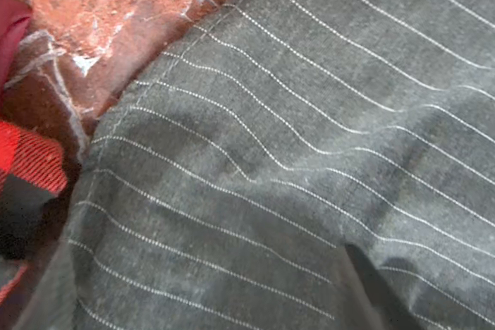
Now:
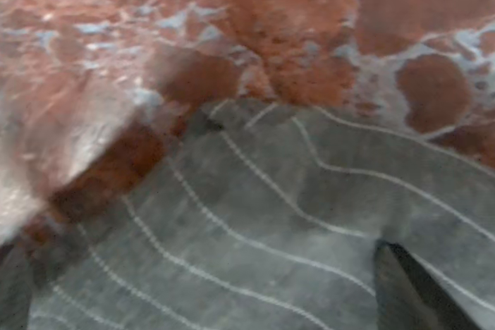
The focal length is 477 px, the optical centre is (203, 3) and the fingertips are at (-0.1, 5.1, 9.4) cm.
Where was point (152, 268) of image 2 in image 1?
out of view
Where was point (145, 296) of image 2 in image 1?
[308, 11]
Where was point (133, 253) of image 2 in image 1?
out of view
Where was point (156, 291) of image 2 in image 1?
[316, 4]
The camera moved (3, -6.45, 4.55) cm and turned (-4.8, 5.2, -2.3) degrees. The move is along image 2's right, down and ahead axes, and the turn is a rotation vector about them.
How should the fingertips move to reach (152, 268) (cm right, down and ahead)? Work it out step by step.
Match in image 1: out of view, so can't triangulate
Depth ~ 10.4 cm
Right of the camera ~ -1.1 cm
Down from the camera ~ 5.4 cm
From the fingertips = (right, down, depth) - fingertips = (-1.1, 5.4, 10.4) - (-0.1, 5.1, 9.4) = (-1.0, 0.3, 1.0) cm
If I closed now, would that point be between the fingertips? maybe
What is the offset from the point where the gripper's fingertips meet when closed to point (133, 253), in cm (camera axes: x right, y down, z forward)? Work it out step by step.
Match in image 1: out of view, so can't triangulate
Depth ~ 10.3 cm
Right of the camera ~ -1.5 cm
Down from the camera ~ 5.1 cm
From the fingertips = (right, down, depth) - fingertips = (-1.5, 5.1, 10.3) - (-0.1, 5.1, 9.4) = (-1.4, 0.0, 0.9) cm
If I closed now, would that point be between the fingertips? maybe
